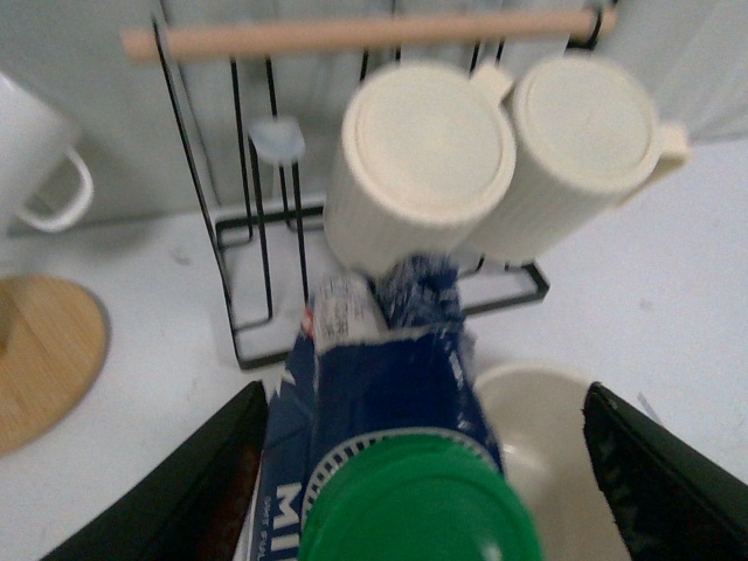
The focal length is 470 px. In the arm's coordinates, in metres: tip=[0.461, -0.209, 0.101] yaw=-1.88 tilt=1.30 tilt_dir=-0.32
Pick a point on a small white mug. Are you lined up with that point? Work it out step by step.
Small white mug: pixel (34, 159)
Spot straight below the gripper: (414, 385)
Offset right in the picture: about -0.160 m
Offset up in the picture: about 0.129 m
Picture right, in the arm's axes = (cos(yaw), sin(yaw)) = (cos(-1.88), sin(-1.88)) = (-0.304, -0.953)
Picture up, in the arm's axes = (-sin(yaw), cos(yaw)) = (0.953, -0.304)
Move = offset right * picture right + offset up * picture up = -0.160 * (-0.304, -0.953) + 0.129 * (0.953, -0.304) = (0.172, 0.113) m
Target = tip + move = (0.461, -0.209) + (0.172, 0.113) = (0.633, -0.096) m
Length of the move = sqrt(0.172^2 + 0.113^2) = 0.206 m
Lined up (within 0.02 m)? 0.206 >= 0.02, so no
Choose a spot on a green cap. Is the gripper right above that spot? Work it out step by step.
Green cap: pixel (410, 504)
Spot straight below the gripper: (414, 385)
Offset right in the picture: about -0.006 m
Offset up in the picture: about -0.036 m
Picture right, in the arm's axes = (cos(yaw), sin(yaw)) = (cos(-1.88), sin(-1.88)) = (-0.304, -0.953)
Picture up, in the arm's axes = (-sin(yaw), cos(yaw)) = (0.953, -0.304)
Move = offset right * picture right + offset up * picture up = -0.006 * (-0.304, -0.953) + (-0.036) * (0.953, -0.304) = (-0.032, 0.017) m
Target = tip + move = (0.461, -0.209) + (-0.032, 0.017) = (0.429, -0.192) m
Length of the move = sqrt((-0.032)^2 + 0.017^2) = 0.036 m
Lined up (within 0.02 m)? 0.036 >= 0.02, so no
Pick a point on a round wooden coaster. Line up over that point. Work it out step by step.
Round wooden coaster: pixel (41, 355)
Spot straight below the gripper: (414, 385)
Offset right in the picture: about -0.191 m
Offset up in the picture: about 0.105 m
Picture right, in the arm's axes = (cos(yaw), sin(yaw)) = (cos(-1.88), sin(-1.88)) = (-0.304, -0.953)
Picture up, in the arm's axes = (-sin(yaw), cos(yaw)) = (0.953, -0.304)
Move = offset right * picture right + offset up * picture up = -0.191 * (-0.304, -0.953) + 0.105 * (0.953, -0.304) = (0.158, 0.150) m
Target = tip + move = (0.461, -0.209) + (0.158, 0.150) = (0.619, -0.059) m
Length of the move = sqrt(0.158^2 + 0.150^2) = 0.218 m
Already lined up (within 0.02 m)? 0.218 >= 0.02, so no
